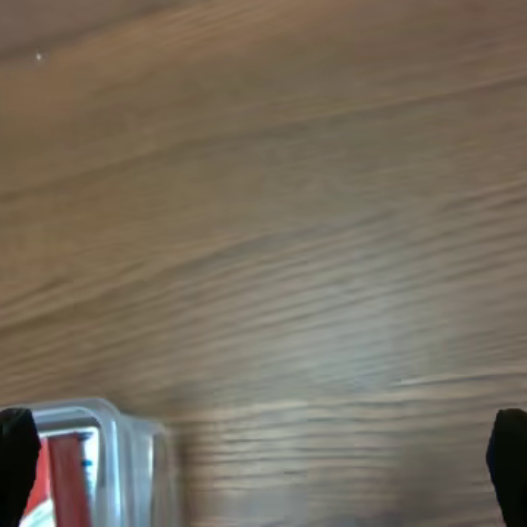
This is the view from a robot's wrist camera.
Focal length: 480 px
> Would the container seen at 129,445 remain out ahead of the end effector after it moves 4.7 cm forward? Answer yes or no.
yes
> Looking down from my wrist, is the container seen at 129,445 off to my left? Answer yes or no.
yes
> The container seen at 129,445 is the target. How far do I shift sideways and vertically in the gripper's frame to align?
6.7 cm to the left, 11.9 cm down
